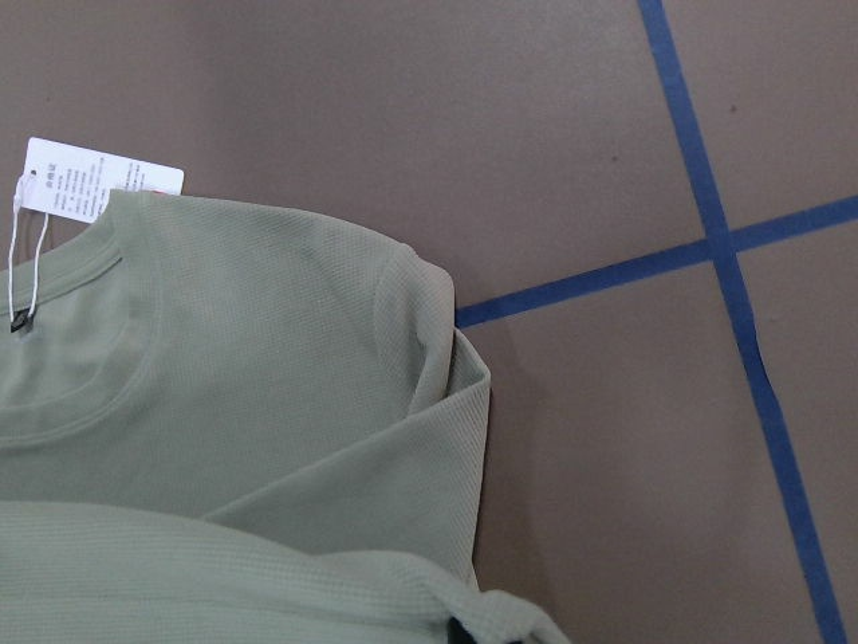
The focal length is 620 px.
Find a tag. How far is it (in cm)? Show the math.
Location: (75, 177)
Endpoints: (93, 221), (107, 155)
Size in pixels = sqrt((107 - 93)^2 + (221 - 155)^2) = 67 px
True size: about 3.8 cm
Depth = focal length * true size / size in pixels = 620 * 3.8 / 67 = 35.2 cm
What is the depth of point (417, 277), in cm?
30.0
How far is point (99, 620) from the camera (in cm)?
26.7
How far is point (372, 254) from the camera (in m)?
0.304
